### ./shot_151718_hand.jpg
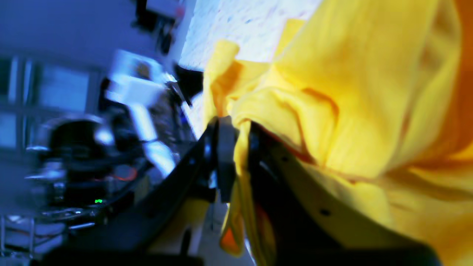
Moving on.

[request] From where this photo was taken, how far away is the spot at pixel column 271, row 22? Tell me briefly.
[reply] Maybe 30.0 centimetres.
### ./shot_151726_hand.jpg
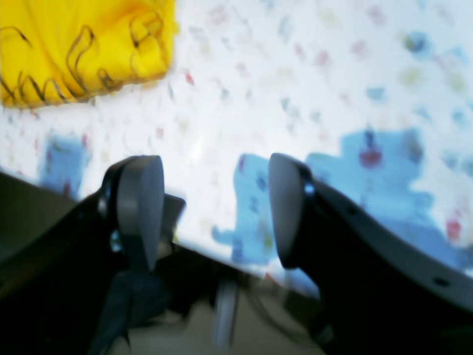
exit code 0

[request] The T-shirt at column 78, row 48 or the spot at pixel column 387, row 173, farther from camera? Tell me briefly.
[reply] That would be the T-shirt at column 78, row 48.
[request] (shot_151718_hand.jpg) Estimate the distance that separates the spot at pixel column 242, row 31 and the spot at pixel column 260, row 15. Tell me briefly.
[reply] The distance is about 4.5 centimetres.
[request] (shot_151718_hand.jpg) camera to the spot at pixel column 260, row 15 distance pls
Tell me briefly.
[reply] The spot at pixel column 260, row 15 sits about 33.1 centimetres away.
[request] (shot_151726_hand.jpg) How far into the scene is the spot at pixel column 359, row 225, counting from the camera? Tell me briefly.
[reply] Maybe 7.1 centimetres.
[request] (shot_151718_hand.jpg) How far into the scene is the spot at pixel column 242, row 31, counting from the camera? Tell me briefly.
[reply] 36.7 centimetres, roughly.
